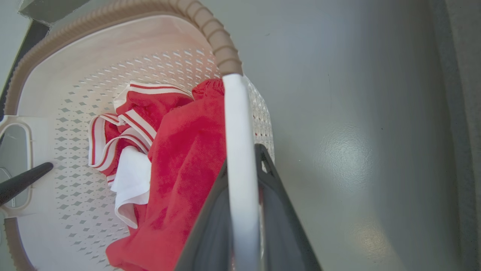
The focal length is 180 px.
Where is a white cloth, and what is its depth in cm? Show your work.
Pixel: (130, 185)
Endpoints: (121, 220), (141, 152)
Apparent span = √((141 − 121)² + (220 − 152)²) = 71 px
Real span ≈ 8.0 cm
Depth = focal length × real span ÷ apparent span = 180 × 8.0 ÷ 71 = 20.3 cm
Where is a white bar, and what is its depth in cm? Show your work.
Pixel: (239, 137)
Endpoints: (227, 173), (256, 171)
Apparent span = √((256 − 227)² + (173 − 171)²) = 29 px
Real span ≈ 1.1 cm
Depth = focal length × real span ÷ apparent span = 180 × 1.1 ÷ 29 = 6.8 cm
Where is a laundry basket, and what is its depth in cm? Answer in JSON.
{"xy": [158, 41], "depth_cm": 15.1}
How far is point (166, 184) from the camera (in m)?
0.146
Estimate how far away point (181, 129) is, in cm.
14.8
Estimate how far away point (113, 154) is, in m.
0.239
